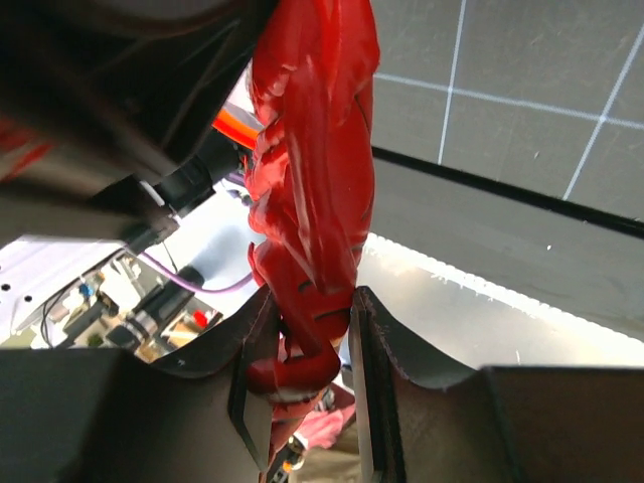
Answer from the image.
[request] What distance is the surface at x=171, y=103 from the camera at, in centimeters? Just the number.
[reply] 11.3
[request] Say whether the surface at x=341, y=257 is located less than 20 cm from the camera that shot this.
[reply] Yep.
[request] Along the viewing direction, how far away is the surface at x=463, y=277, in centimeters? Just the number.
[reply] 43.4
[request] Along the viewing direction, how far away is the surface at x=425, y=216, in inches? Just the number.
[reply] 16.3
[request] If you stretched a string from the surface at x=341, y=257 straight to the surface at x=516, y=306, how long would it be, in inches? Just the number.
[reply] 14.0
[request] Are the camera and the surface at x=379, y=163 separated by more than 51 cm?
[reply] Nope.
